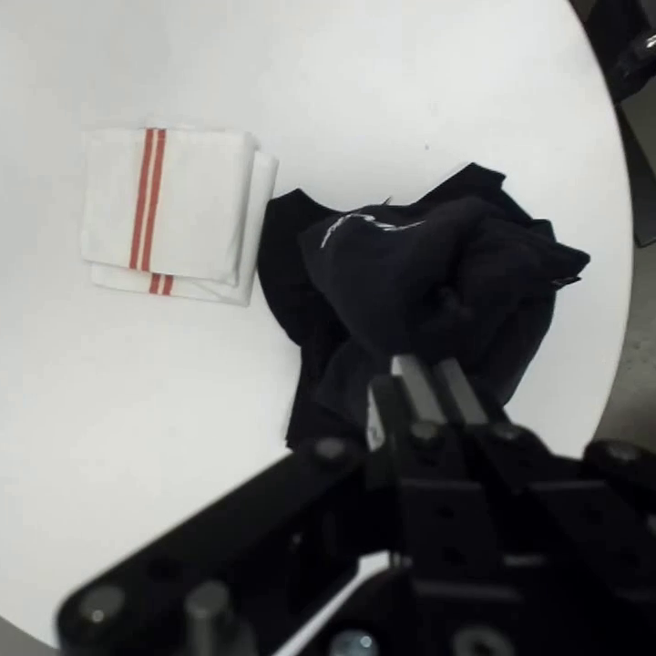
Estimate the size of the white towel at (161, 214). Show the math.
Real span ≈ 13.8 cm
Opposite edges: (153, 272), (173, 130)
Span in pixels = √((173 − 153)² + (272 − 130)²) = 143 px
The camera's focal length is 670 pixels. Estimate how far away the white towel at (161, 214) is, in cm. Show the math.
Depth = focal length × real span ÷ span in pixels = 670 × 13.8 ÷ 143 = 64.7 cm
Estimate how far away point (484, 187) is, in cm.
59.0
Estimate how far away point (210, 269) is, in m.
0.64
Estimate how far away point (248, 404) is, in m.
0.67
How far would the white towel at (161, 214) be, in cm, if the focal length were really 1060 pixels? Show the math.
Depth = focal length × real span ÷ span in pixels = 1060 × 13.8 ÷ 143 = 102.3 cm
